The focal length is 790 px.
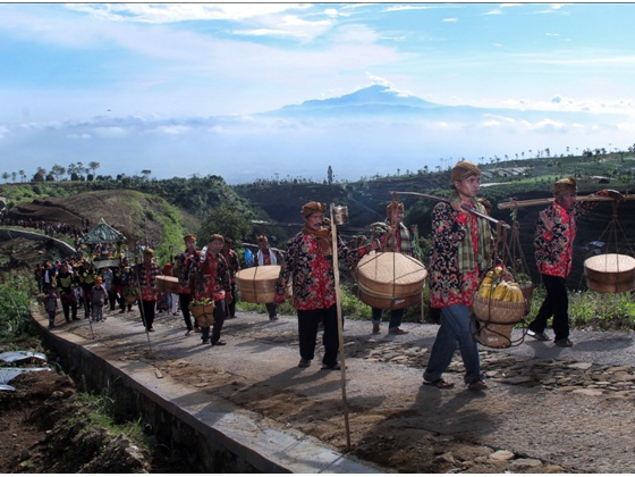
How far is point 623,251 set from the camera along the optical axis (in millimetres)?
24074

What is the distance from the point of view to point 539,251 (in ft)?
27.6

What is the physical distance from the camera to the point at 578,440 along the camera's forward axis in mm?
5080

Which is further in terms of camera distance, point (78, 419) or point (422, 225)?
point (422, 225)

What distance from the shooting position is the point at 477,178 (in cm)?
659

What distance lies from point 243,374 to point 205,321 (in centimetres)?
250

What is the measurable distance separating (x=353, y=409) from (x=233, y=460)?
1.09 m

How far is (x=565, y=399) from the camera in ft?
19.8

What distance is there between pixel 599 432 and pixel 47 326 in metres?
13.7

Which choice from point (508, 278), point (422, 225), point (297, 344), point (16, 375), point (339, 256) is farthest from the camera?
point (422, 225)

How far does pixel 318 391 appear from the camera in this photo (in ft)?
23.6

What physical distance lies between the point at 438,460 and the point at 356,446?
0.65 m

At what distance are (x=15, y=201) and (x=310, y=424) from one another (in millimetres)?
71187

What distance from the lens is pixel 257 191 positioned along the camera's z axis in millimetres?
76807

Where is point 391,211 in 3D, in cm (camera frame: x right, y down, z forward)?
(86, -31, 920)

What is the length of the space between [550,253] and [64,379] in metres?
7.60

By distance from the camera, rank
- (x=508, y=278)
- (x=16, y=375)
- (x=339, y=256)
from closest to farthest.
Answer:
1. (x=508, y=278)
2. (x=339, y=256)
3. (x=16, y=375)

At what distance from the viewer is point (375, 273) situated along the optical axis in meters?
7.61

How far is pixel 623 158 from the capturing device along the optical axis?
40893 millimetres

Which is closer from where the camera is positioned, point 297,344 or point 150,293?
point 297,344

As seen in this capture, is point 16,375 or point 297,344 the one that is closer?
point 297,344

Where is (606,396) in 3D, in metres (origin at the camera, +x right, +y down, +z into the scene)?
(2.17, 1.19, 5.99)

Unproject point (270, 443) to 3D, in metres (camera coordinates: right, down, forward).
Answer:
(-0.34, 1.47, 5.68)
